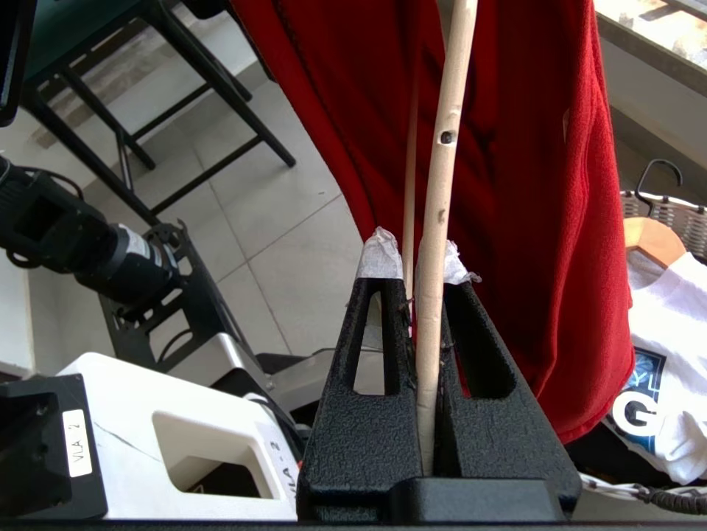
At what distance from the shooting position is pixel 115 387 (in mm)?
317

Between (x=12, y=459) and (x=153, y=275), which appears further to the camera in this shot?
(x=153, y=275)

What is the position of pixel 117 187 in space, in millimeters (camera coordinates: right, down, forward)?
(-577, -192, 1189)

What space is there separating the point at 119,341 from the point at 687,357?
0.658 m

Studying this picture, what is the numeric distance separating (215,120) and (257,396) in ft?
4.119

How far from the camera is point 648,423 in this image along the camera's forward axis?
1.511 ft

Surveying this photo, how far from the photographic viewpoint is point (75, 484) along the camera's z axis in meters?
0.251

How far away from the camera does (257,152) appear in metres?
1.427

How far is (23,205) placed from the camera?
45.4 cm

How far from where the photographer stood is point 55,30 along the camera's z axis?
2.905 ft

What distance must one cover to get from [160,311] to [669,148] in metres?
0.923

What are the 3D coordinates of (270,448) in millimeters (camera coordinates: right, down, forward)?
(-78, 172, 456)

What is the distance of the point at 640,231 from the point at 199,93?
1.366m

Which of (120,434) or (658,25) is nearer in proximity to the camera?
(120,434)

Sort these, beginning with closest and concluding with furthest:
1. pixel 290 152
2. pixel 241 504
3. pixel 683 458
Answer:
1. pixel 241 504
2. pixel 683 458
3. pixel 290 152

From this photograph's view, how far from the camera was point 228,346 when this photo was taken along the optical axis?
1.801ft

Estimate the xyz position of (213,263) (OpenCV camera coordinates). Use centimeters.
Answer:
(-37.9, -0.7, 131.4)

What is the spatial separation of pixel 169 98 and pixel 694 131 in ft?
4.627

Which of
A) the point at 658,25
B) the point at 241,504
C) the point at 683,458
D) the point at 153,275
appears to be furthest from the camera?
the point at 658,25

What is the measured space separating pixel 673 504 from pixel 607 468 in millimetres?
69

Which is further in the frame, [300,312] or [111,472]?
[300,312]

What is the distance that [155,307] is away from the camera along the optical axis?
63.0cm

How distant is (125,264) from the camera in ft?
1.882
